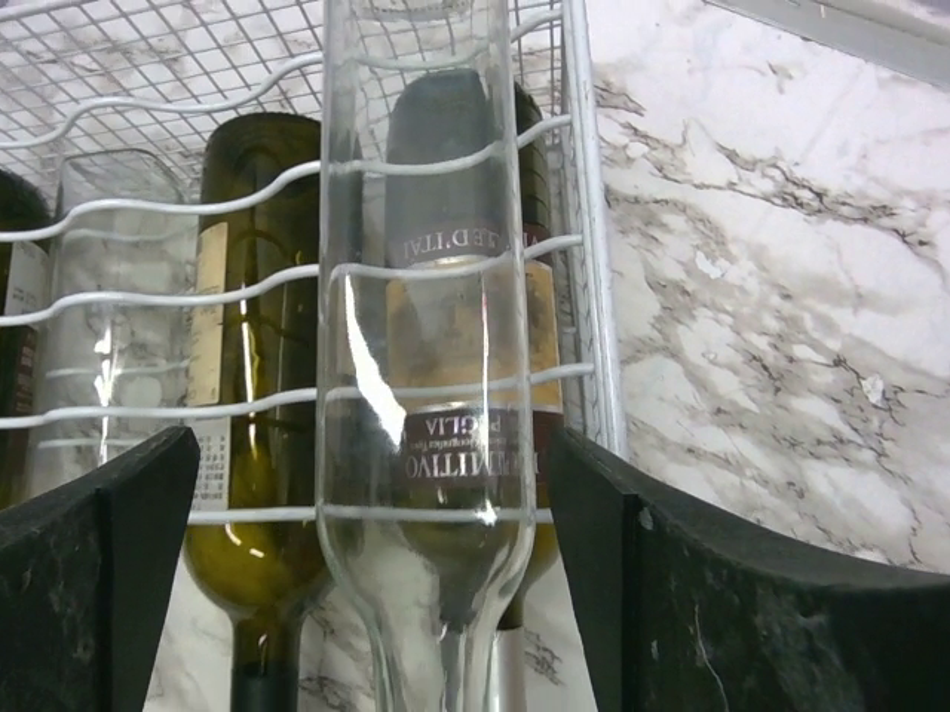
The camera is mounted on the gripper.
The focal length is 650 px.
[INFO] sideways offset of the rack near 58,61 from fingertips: left by 224 millimeters
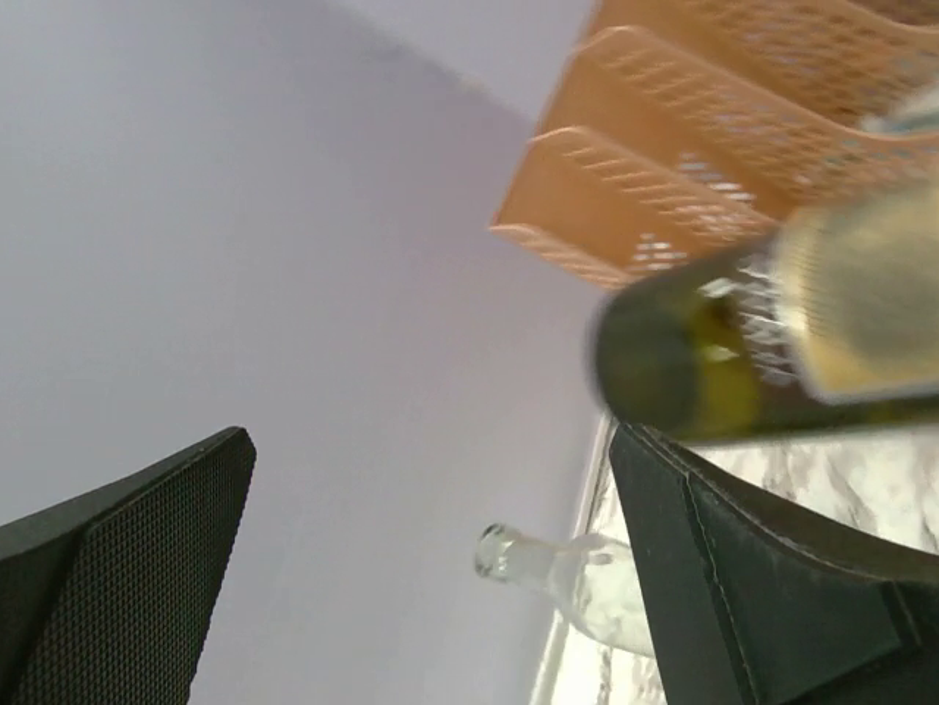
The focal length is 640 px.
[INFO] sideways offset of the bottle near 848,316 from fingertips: right by 116 millimeters
